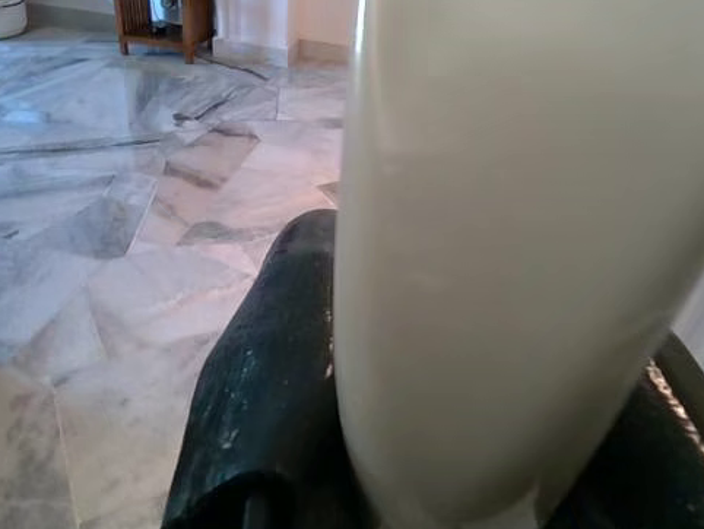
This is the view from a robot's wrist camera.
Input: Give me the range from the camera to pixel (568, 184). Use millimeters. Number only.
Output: 54
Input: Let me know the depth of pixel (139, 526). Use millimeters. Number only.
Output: 889
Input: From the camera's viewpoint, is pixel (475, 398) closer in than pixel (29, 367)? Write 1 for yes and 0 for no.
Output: 1
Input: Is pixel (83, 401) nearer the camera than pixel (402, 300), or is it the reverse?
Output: pixel (402, 300)
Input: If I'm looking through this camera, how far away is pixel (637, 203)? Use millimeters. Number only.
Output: 54
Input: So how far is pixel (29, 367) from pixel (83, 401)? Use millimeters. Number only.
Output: 144
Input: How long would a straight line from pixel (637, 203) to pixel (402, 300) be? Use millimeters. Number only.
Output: 24
